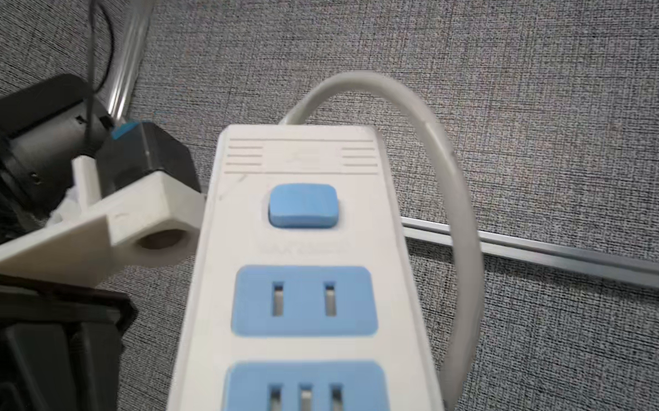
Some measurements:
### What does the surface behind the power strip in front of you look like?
It is a grey, woven-looking surface with a metallic strip running across it.

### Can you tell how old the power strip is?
No, I can't tell its age.

### Which one is more in the foreground, the spot at pixel [37, 358] or the power strip at [305, 330]? Use a full sentence.
Out of the spot at pixel [37, 358] and the power strip at [305, 330], closest to the camera is the power strip at [305, 330].

### Tell me if the spot at pixel [255, 328] is nearer to the camera than 4.2 cm.
No

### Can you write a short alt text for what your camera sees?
A white power strip with light blue parts and a curved pale cord, seen close up.

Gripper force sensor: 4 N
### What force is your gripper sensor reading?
My gripper force sensor reads 4 N.

### Work out whether the spot at pixel [105, 323] or the spot at pixel [313, 221] is the more distant one. Use a full sentence.
For the spot at pixel [105, 323] versus the spot at pixel [313, 221], the deeper object is the spot at pixel [105, 323].

### the depth at the spot at pixel [479, 102]? Use a full sentence.
The distance from the camera to the spot at pixel [479, 102] is 62.0 cm.

